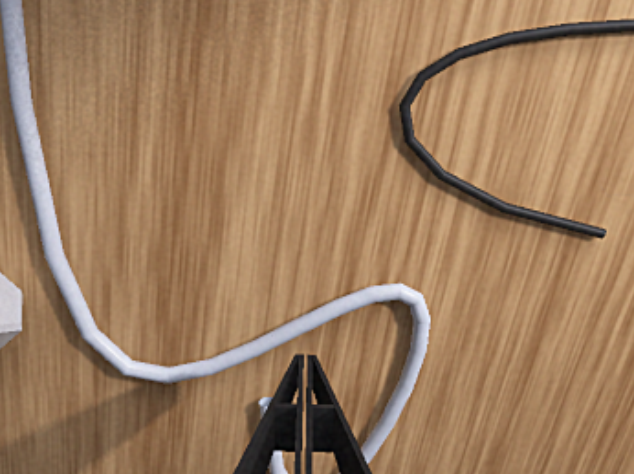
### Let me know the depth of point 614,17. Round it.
From where the picture was taken, point 614,17 is about 18 centimeters away.

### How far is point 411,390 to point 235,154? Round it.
The segment joining point 411,390 and point 235,154 has a length of 12 centimeters.

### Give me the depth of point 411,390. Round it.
The distance between the camera and point 411,390 comes out to 22 centimeters.

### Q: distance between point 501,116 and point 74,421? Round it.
Point 501,116 and point 74,421 sit about 21 centimeters from each other.

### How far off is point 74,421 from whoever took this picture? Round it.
Measured from the camera, point 74,421 is 23 centimeters away.

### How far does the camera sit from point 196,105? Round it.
Point 196,105 appears at a camera distance of 18 centimeters.

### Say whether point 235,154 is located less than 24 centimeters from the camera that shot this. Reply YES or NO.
YES.

